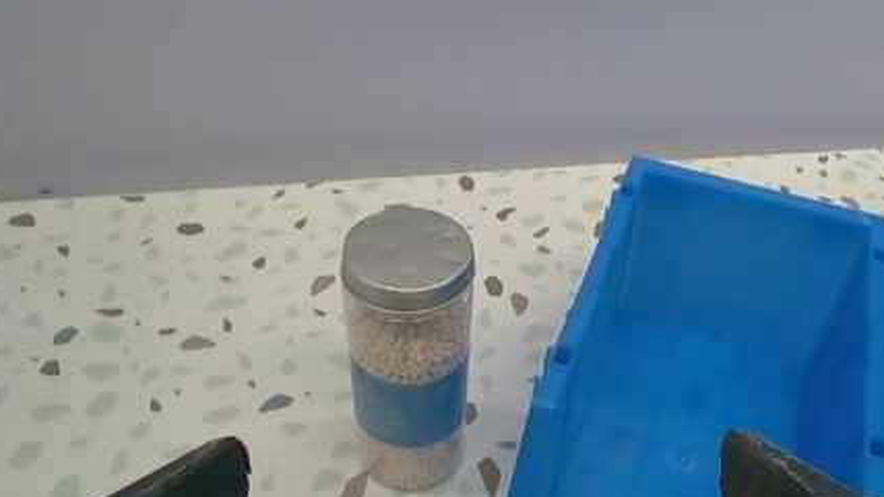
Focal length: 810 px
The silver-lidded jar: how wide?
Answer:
0.054 m
